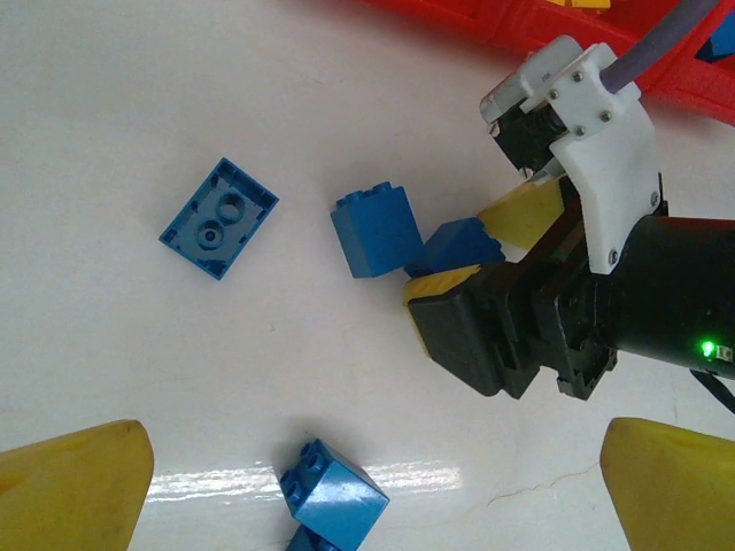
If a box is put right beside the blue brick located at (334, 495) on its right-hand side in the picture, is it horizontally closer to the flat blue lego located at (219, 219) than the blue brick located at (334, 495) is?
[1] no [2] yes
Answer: [1]
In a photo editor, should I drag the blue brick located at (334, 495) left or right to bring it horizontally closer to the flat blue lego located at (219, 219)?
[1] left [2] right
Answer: [1]
